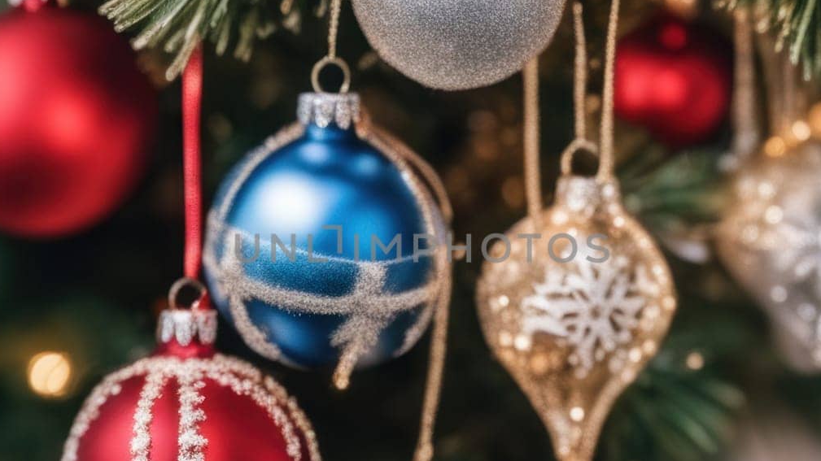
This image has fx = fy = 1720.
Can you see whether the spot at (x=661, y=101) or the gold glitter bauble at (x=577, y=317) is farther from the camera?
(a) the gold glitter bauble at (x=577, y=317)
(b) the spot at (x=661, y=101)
(b)
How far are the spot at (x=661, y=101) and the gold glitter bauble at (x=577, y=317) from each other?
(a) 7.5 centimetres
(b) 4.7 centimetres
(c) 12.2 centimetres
(c)
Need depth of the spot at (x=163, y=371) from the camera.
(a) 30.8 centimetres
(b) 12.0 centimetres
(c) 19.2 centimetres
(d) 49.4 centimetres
(d)
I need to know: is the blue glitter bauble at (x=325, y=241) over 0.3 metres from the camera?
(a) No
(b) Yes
(b)
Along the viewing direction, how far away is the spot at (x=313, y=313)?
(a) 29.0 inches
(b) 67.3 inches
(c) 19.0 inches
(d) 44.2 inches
(c)
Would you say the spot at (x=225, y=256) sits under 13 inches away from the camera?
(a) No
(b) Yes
(a)
